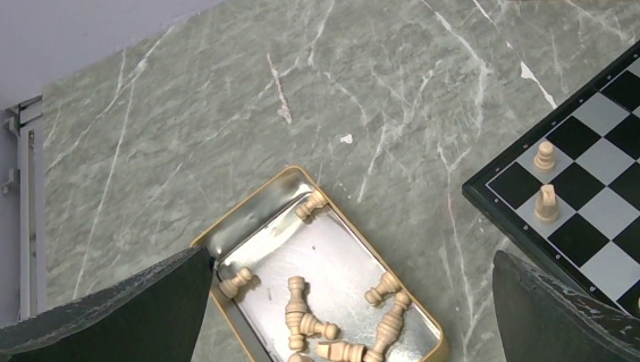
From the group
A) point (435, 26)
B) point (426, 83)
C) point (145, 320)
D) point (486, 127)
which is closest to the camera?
point (145, 320)

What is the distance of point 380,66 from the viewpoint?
49.8cm

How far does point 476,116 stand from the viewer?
43.5 cm

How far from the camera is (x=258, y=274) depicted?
42.6 cm

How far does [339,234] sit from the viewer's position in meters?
0.42

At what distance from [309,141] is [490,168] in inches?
6.94

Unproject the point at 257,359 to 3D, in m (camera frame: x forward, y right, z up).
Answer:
(0.357, -0.045, -0.130)

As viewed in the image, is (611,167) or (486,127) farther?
(486,127)

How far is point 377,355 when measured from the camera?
35.3 centimetres

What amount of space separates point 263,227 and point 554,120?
266 mm

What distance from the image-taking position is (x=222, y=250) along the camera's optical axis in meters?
0.43

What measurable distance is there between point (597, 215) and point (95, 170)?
0.49 meters

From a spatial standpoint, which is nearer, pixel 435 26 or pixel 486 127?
pixel 486 127

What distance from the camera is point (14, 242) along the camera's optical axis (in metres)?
0.58

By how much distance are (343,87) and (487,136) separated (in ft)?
0.51

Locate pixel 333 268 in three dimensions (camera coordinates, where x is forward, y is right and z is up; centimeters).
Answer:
(40.8, 1.2, -7.3)

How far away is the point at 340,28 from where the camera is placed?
54.0 cm

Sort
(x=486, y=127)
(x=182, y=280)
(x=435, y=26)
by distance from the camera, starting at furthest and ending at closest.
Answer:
(x=435, y=26) → (x=486, y=127) → (x=182, y=280)

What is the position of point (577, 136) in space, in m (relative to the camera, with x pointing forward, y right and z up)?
(0.378, 0.208, 0.036)

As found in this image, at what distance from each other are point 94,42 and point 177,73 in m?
0.12

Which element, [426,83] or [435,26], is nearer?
[426,83]

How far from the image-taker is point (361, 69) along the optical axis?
1.653 ft

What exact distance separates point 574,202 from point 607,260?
0.05 metres
